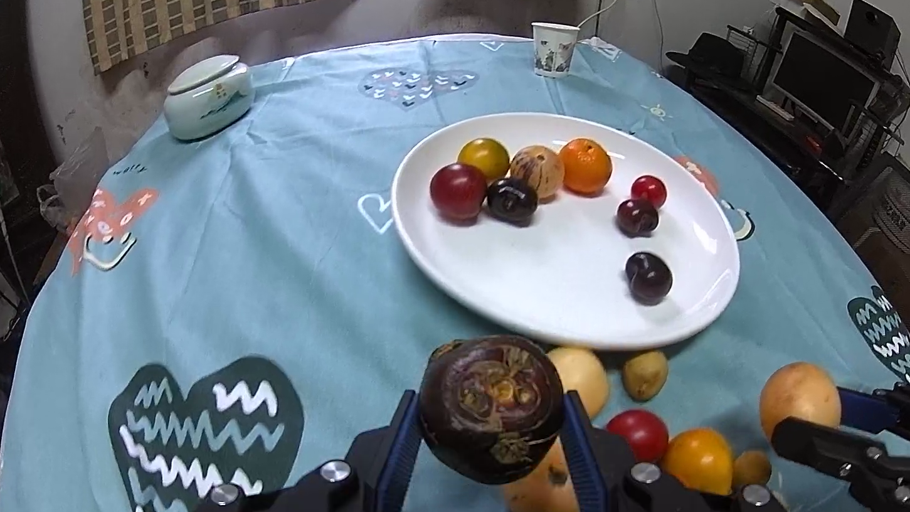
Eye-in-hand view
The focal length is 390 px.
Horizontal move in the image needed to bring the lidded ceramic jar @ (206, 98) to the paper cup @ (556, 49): right.
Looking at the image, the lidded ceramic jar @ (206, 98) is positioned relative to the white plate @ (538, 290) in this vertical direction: up.
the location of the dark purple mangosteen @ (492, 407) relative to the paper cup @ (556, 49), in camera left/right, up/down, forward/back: 10cm to the left, 40cm down and 37cm back
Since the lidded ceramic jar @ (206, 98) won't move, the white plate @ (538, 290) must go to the left in the image to meet it.
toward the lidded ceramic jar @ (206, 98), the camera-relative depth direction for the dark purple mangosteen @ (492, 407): farther
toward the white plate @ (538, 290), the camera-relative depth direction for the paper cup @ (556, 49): closer
